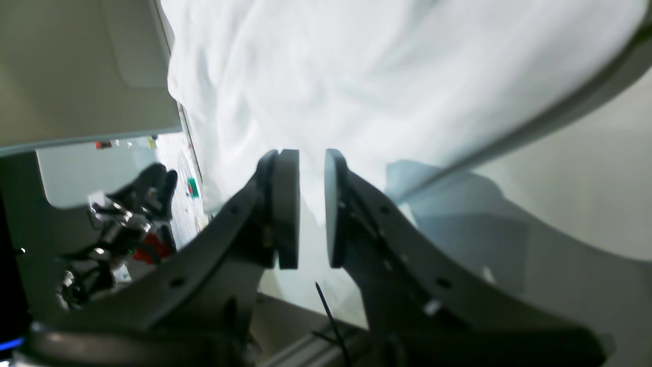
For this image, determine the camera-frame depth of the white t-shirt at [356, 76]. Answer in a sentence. Its depth is about 17.7 centimeters.
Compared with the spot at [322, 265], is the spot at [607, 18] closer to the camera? Yes.
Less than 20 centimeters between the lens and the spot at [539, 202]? Yes.
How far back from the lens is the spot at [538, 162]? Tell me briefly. 11.5 centimeters.
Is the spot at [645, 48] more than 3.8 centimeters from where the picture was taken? Yes.
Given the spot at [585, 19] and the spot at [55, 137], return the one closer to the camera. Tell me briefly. The spot at [585, 19], I think.
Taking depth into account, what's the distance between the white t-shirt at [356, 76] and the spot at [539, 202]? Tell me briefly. Close to 11.9 centimeters.
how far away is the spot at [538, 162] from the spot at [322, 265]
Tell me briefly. Around 19.4 centimeters, point to point.
